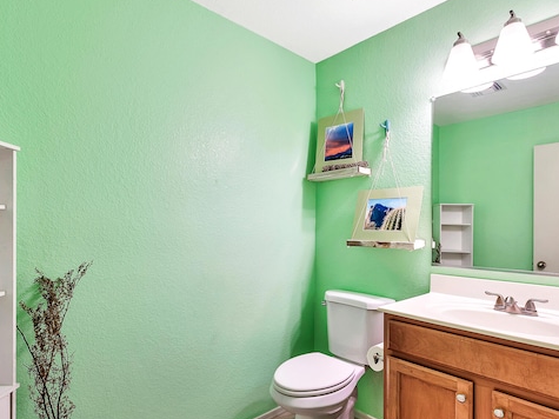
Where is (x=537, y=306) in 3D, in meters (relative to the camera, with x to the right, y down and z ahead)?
(1.13, 0.43, 1.43)

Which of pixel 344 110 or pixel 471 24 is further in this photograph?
pixel 344 110

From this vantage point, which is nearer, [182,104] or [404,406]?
[404,406]

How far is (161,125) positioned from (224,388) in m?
1.48

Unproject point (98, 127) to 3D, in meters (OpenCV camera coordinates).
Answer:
(-0.80, -0.36, 1.37)

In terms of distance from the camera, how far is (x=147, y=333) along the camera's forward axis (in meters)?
1.47

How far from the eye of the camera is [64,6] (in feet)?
4.27

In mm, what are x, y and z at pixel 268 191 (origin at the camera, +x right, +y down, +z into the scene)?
(-74, -112, 2019)

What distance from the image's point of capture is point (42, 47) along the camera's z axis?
124cm

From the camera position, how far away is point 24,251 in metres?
1.16

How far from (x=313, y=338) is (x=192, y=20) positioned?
2.15m

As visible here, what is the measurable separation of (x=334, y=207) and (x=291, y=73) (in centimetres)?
96

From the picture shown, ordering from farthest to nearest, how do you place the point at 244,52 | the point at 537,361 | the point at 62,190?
the point at 244,52, the point at 62,190, the point at 537,361

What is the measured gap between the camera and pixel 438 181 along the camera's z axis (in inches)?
70.5

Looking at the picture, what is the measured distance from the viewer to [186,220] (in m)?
1.63

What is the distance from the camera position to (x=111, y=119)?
1404 millimetres

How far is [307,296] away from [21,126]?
186cm

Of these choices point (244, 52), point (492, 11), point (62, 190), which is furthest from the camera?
point (244, 52)

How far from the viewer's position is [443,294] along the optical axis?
5.51 feet

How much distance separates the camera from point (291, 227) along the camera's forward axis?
7.07 feet

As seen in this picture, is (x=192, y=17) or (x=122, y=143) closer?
(x=122, y=143)

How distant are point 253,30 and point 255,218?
1.14 metres

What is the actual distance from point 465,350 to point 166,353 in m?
1.32
